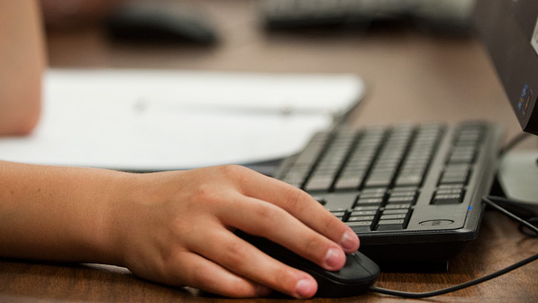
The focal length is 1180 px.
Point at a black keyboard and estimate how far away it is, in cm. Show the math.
Position in the image: (402, 187)
Edges: (276, 174), (487, 192)
Size in pixels = sqrt((487 - 276)^2 + (192 - 174)^2) = 212 px
Physical size ≈ 18.5 cm
Depth = focal length * physical size / size in pixels = 1180 * 18.5 / 212 = 103.0 cm
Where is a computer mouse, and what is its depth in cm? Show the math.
Position in the image: (323, 278)
Edges: (237, 234), (372, 283)
Size in pixels = sqrt((372 - 237)^2 + (283 - 234)^2) = 144 px
Physical size ≈ 10.8 cm
Depth = focal length * physical size / size in pixels = 1180 * 10.8 / 144 = 88.5 cm
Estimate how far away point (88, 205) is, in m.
0.938
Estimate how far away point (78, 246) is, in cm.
93.3
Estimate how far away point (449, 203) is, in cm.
97.0
